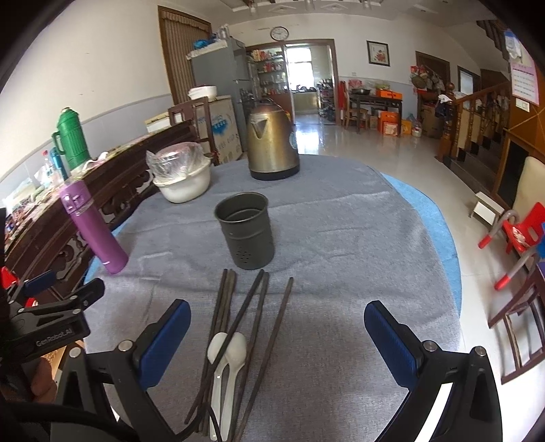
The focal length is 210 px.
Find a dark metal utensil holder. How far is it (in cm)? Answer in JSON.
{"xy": [245, 235], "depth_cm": 29.5}
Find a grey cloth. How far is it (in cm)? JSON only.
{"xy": [340, 238], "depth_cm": 37.0}
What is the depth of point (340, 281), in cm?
29.9
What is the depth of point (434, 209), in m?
0.38
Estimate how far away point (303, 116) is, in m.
4.16
